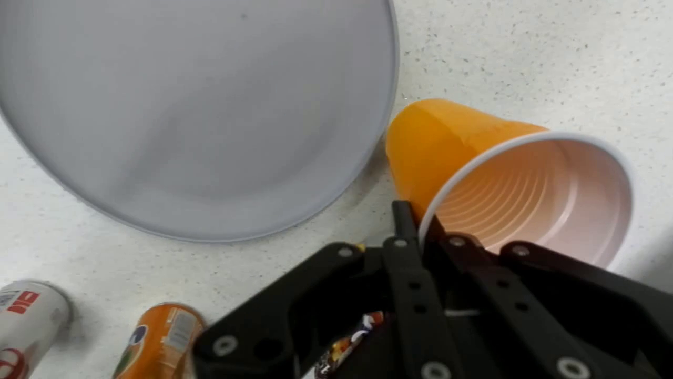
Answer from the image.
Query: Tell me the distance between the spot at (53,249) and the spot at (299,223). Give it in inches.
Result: 7.9in
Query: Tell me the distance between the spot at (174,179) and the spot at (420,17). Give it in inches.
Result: 8.6in
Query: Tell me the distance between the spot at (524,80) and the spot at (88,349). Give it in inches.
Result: 17.5in
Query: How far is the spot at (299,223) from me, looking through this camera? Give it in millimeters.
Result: 308mm
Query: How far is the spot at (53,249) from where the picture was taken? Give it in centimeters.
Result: 31.0cm
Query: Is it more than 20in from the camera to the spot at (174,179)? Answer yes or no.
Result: no
